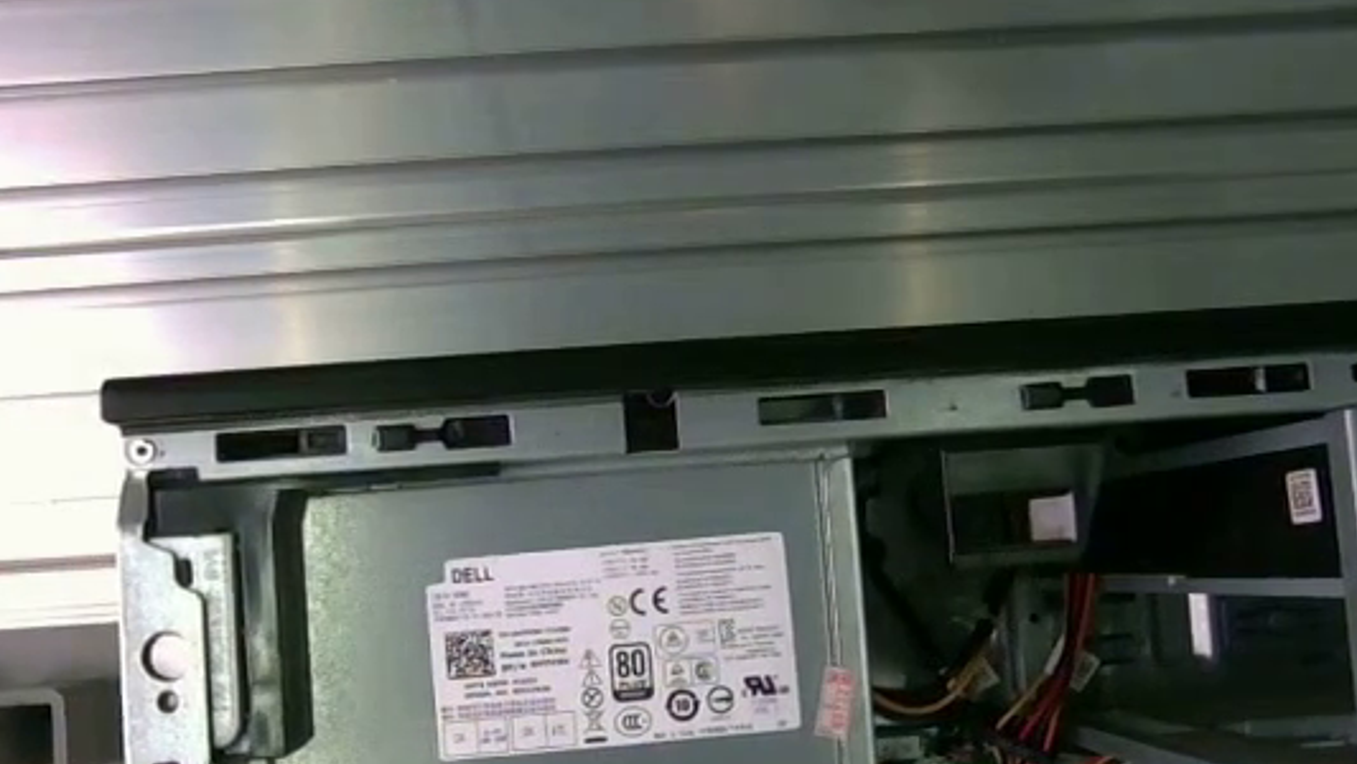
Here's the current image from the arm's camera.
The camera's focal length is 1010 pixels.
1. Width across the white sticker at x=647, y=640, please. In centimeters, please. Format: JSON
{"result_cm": 4}
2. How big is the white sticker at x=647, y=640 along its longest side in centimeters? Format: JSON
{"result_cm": 8}
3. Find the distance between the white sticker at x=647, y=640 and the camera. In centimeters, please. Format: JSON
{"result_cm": 22}
